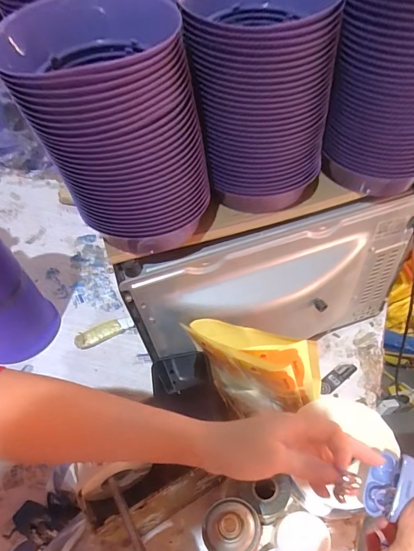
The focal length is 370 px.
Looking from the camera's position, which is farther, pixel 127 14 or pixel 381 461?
pixel 127 14

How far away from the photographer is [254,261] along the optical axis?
47.5 centimetres

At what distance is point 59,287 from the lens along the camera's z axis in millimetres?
837

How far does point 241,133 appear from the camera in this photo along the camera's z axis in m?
0.525

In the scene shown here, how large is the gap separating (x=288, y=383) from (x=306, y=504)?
0.168 meters

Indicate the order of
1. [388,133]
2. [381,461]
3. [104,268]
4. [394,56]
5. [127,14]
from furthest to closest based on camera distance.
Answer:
1. [104,268]
2. [388,133]
3. [394,56]
4. [127,14]
5. [381,461]

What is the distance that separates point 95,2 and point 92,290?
1.714 feet

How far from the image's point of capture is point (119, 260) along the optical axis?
0.440m

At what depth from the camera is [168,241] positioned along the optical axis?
0.455 metres

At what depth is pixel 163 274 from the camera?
45.3cm

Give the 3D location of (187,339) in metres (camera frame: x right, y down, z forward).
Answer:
(-0.027, 0.101, 0.533)

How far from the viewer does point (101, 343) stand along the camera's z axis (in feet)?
2.357

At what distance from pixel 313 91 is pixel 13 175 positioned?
924 mm

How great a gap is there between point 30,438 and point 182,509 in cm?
31.1

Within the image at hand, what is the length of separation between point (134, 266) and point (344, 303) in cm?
35.1

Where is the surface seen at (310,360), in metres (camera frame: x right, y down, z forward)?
(0.133, 0.112, 0.449)

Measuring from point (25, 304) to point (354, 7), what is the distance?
605mm

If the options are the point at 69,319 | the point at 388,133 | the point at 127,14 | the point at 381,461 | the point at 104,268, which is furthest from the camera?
the point at 104,268

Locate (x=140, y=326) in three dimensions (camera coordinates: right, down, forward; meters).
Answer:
(-0.088, 0.077, 0.507)

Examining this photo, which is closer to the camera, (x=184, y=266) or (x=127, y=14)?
(x=127, y=14)

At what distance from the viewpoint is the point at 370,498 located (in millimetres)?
321

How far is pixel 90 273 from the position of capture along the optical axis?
33.60 inches

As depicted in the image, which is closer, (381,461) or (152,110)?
(381,461)
